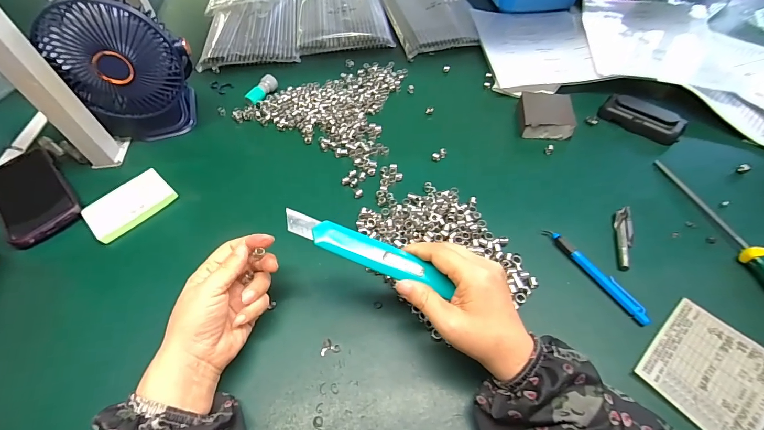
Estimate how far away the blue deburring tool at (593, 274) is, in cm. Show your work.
Edges: (552, 232), (650, 323)
Real size parallel to the image plane ≈ 13.8 cm
Size in the image = √((650 − 552)² + (323 − 232)²) = 134 px
Focal length ≈ 340 px
Distance = focal length × real size ÷ size in the image = 340 × 13.8 ÷ 134 = 35.0 cm
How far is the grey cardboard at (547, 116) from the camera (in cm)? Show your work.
Edges: (518, 115), (575, 115)
Real size parallel to the image plane ≈ 8.2 cm
Size in the image = 575 − 518 = 57 px
Distance = focal length × real size ÷ size in the image = 340 × 8.2 ÷ 57 = 48.9 cm
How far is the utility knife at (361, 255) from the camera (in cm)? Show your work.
Edges: (286, 219), (455, 287)
Real size parallel to the image plane ≈ 15.1 cm
Size in the image = √((455 − 286)² + (287 − 219)²) = 182 px
Distance = focal length × real size ÷ size in the image = 340 × 15.1 ÷ 182 = 28.2 cm
